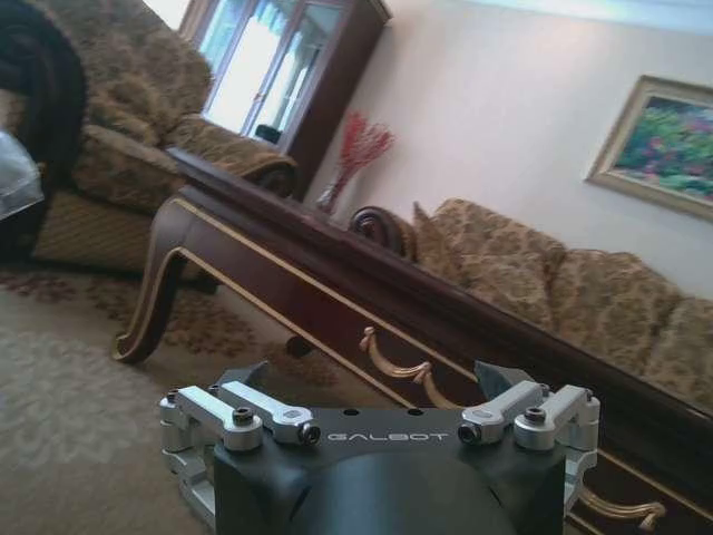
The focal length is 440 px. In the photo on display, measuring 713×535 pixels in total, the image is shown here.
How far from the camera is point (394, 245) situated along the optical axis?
203.6cm

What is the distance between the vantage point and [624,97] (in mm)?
2518

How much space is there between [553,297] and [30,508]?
222.9cm

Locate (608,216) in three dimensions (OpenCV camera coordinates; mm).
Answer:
(1470, -308, 2470)

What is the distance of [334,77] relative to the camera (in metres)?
3.160

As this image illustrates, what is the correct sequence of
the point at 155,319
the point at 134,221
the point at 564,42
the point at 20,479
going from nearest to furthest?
the point at 20,479
the point at 155,319
the point at 134,221
the point at 564,42

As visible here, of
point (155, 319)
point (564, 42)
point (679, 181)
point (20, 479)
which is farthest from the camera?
point (564, 42)

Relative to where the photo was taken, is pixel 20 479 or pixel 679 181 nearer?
pixel 20 479

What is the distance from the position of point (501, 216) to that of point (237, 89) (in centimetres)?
235.7

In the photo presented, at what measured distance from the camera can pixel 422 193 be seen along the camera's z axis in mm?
3024

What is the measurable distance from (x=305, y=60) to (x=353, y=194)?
1.050 meters

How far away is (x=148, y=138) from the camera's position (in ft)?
5.636

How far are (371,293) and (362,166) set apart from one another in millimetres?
2540

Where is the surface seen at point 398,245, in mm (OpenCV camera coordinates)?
(219, -117, 2039)

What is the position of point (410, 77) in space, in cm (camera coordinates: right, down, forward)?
(43.5, -142.4, 319.6)

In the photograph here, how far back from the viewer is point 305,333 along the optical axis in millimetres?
790

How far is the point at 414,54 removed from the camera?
10.509 feet

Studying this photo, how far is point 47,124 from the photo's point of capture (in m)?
1.128

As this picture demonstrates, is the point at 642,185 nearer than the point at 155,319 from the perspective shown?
No

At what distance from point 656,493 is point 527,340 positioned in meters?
0.231

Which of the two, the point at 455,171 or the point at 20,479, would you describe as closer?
the point at 20,479

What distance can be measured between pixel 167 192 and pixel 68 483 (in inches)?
38.34

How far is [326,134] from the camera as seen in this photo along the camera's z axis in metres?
3.362
